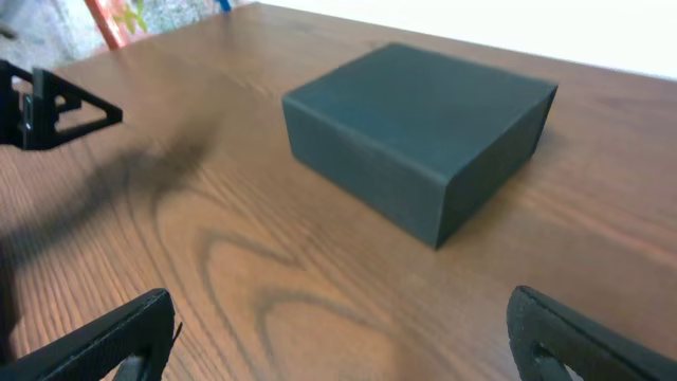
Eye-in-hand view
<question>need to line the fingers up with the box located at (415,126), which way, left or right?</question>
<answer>right</answer>
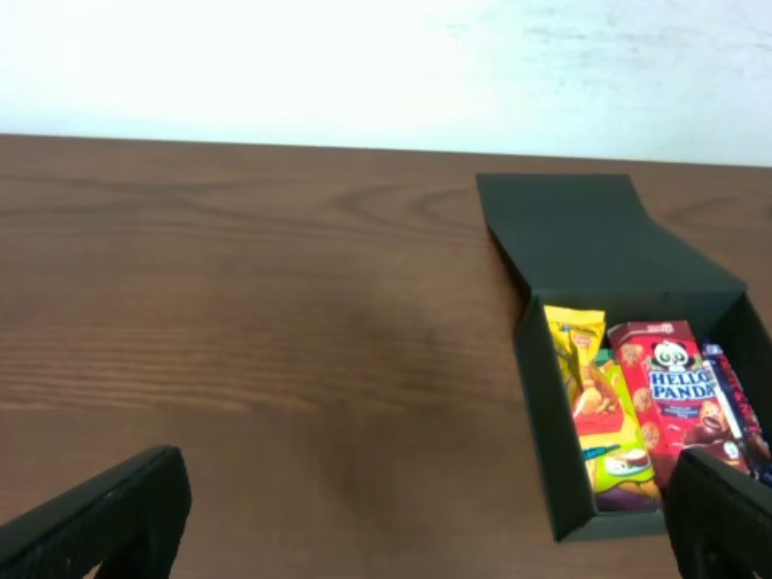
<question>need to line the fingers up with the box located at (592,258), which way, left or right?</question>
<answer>right</answer>
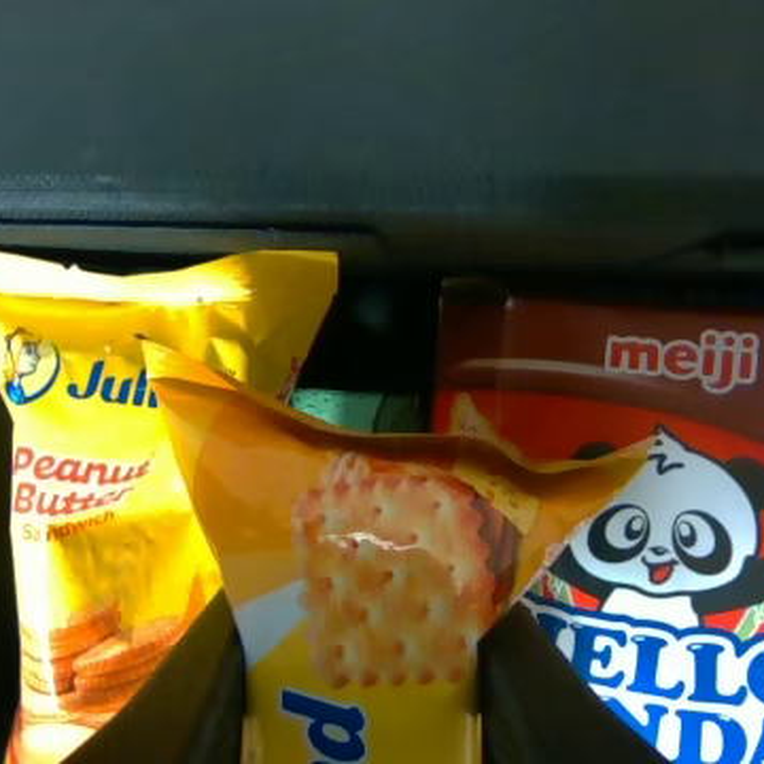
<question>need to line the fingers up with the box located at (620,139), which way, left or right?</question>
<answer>right</answer>
